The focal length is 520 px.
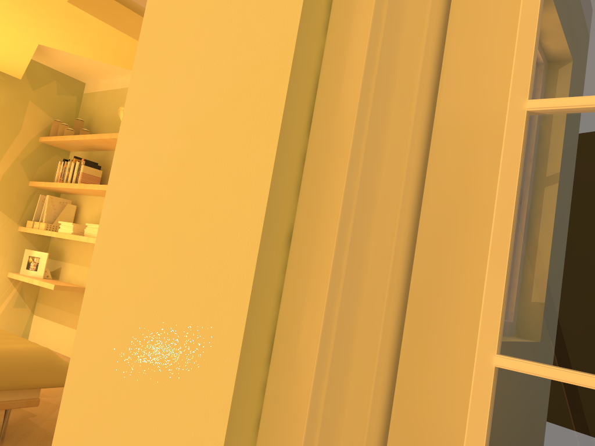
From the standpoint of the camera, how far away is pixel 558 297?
2.02ft

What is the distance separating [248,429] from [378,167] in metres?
0.38

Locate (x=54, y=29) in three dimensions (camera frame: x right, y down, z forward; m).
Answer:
(-1.46, -1.16, 3.09)

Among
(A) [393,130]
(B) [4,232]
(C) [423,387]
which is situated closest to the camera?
(C) [423,387]

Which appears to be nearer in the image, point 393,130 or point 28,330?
point 393,130

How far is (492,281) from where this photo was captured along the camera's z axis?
648 mm

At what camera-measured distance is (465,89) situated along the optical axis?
2.34 ft

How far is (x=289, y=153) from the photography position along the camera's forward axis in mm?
665

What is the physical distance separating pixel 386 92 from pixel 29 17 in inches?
118

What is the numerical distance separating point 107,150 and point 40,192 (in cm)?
78

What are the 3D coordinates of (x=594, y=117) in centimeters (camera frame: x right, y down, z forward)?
(36, -13, 63)

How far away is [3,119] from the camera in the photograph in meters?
4.28

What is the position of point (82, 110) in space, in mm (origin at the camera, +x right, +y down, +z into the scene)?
(-1997, -1048, 4780)

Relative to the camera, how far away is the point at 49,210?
14.2 ft

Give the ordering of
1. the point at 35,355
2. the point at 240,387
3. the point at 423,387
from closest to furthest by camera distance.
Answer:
1. the point at 240,387
2. the point at 423,387
3. the point at 35,355

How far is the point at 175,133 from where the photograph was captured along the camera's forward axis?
763 mm

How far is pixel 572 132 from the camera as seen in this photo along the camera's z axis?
2.10ft

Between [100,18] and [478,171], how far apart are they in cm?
277

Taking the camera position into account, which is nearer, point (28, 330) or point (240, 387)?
point (240, 387)

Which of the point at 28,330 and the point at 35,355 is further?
the point at 28,330

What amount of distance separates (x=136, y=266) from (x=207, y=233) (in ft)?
0.48

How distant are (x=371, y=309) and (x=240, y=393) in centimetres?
20

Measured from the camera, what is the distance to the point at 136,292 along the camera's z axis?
2.44 feet
